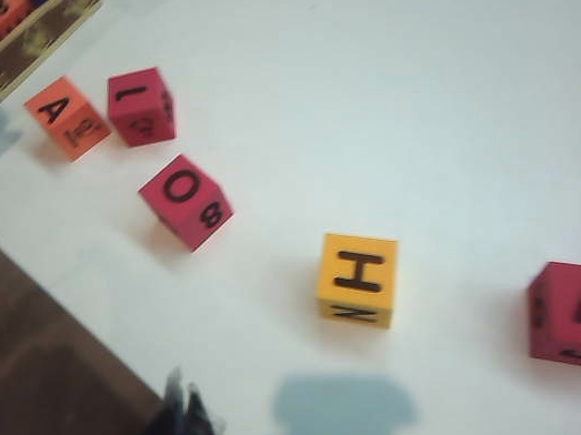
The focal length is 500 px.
- fingertips to the H-topped yellow block along approach axis: 20.7 cm
- the H-topped yellow block lateral position vs fingertips: Right 8.9 cm
